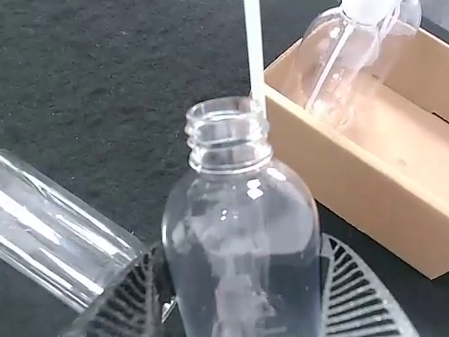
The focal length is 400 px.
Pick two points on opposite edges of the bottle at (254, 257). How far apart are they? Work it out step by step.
Actual span ≈ 4.4 cm
Edge pixels: (167, 259), (318, 257)
Span in the image = √((318 − 167)² + (259 − 257)²) = 151 px
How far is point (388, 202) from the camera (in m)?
0.232
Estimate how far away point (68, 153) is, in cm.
23.7
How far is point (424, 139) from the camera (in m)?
0.308
